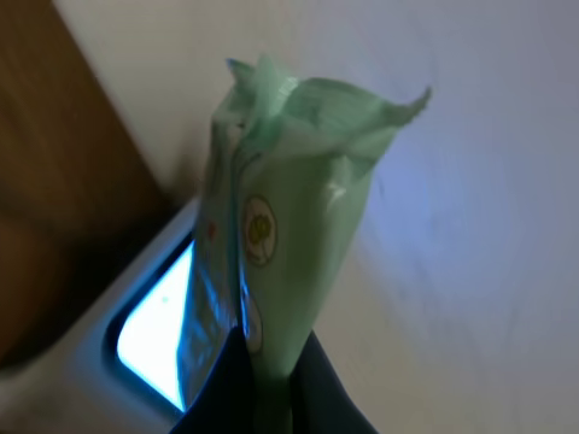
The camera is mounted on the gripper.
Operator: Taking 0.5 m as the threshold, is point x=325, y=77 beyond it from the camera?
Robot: No
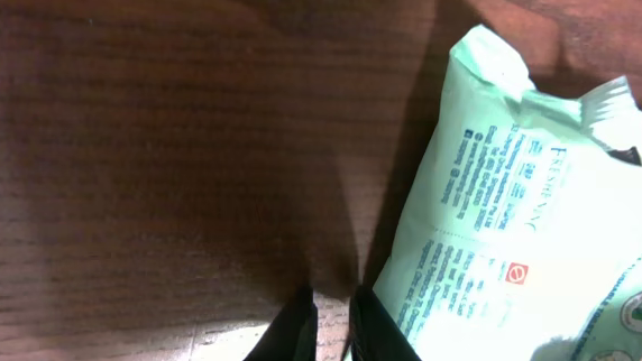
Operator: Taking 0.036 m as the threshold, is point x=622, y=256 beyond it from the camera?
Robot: Yes
